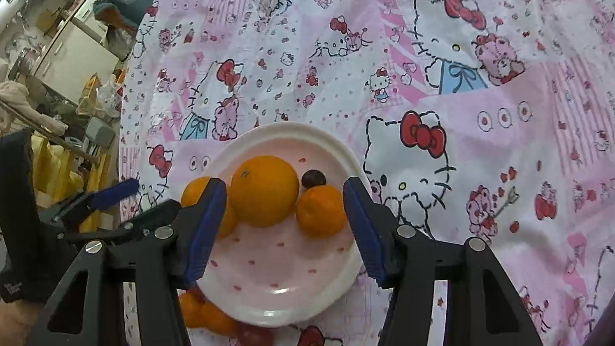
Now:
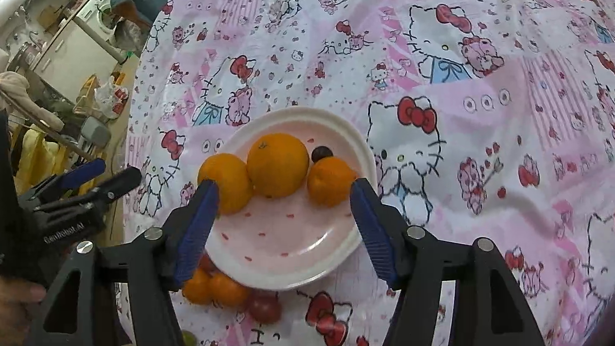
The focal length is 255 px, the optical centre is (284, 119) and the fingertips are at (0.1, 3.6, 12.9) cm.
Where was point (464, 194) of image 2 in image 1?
[472, 226]
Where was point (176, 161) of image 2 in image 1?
[165, 178]
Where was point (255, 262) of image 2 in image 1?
[244, 292]
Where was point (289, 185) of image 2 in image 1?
[276, 214]
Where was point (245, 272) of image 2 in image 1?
[234, 302]
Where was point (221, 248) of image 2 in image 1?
[209, 276]
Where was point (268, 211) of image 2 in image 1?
[257, 237]
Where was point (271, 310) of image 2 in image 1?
[262, 340]
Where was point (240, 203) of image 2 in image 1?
[228, 227]
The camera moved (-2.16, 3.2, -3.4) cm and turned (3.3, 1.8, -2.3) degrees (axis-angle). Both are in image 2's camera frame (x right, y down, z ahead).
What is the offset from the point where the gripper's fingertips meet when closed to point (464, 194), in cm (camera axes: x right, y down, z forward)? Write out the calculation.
In image 1: (472, 226)
Lens distortion: too large to triangulate
Estimated depth ≈ 17.9 cm
Right of the camera ≈ 16.2 cm
Down from the camera ≈ 6.7 cm
Offset = (right, down, depth) − fingertips = (16.2, 6.7, 17.9) − (0.1, 3.6, 12.9) = (16.1, 3.1, 5.0) cm
If I closed now, would that point be between the fingertips? no
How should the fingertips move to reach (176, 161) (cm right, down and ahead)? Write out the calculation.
In image 1: (165, 178)
Lens distortion: too large to triangulate
Estimated depth ≈ 33.6 cm
Right of the camera ≈ -15.3 cm
Down from the camera ≈ 6.0 cm
Offset = (right, down, depth) − fingertips = (-15.3, 6.0, 33.6) − (0.1, 3.6, 12.9) = (-15.4, 2.4, 20.7) cm
If I closed now, would that point be between the fingertips? no
